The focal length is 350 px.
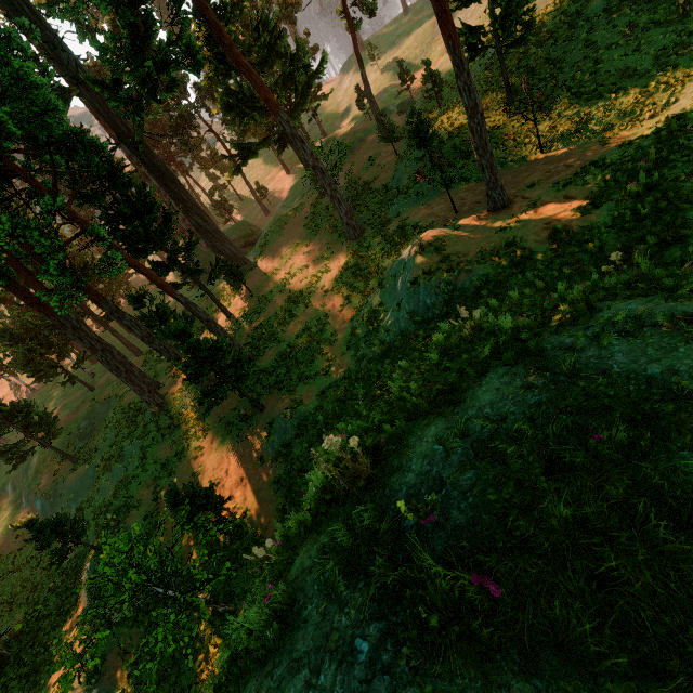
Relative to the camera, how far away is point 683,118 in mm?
11055

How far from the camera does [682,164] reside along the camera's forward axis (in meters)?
9.47

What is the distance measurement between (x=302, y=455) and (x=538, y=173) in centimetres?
1559

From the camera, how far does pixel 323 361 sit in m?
17.7

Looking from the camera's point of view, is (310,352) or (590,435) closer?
(590,435)

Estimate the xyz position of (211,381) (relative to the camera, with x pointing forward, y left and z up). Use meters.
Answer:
(20.45, 7.96, -2.08)

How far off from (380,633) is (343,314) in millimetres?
17587

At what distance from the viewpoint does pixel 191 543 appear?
14375 millimetres

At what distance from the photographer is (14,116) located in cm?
1364

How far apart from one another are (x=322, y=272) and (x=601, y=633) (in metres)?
23.9

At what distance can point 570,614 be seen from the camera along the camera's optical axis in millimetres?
1872

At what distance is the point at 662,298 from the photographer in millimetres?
4543

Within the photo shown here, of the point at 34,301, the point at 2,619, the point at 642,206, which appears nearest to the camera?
the point at 642,206

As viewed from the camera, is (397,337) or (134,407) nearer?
(397,337)

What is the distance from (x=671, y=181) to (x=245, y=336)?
21892mm

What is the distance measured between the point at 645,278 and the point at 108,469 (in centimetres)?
2922

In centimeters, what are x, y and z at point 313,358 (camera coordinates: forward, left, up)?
(1814, 173, -65)

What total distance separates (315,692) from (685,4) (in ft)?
78.5

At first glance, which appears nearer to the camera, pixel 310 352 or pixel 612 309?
pixel 612 309

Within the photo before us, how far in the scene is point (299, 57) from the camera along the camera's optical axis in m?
26.2

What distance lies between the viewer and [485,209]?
605 inches

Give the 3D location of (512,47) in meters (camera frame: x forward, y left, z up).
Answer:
(18.47, -8.86, 15.96)

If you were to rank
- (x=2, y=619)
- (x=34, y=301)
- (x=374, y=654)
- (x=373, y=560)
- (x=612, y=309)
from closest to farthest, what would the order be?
(x=374, y=654) → (x=373, y=560) → (x=612, y=309) → (x=34, y=301) → (x=2, y=619)
